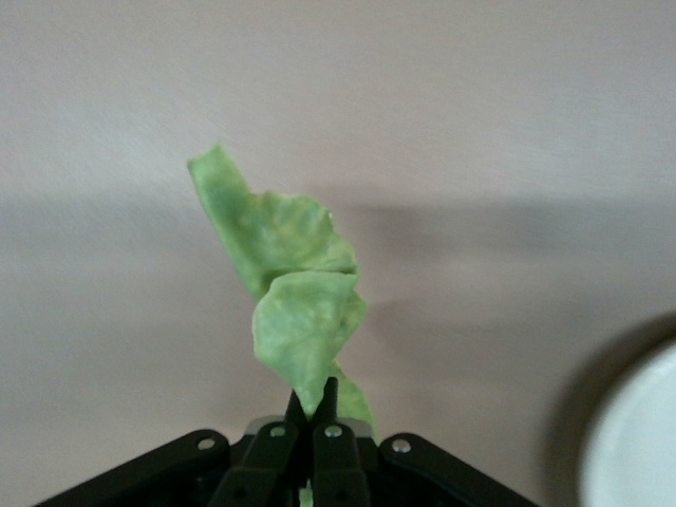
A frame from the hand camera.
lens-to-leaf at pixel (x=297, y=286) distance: 133 millimeters
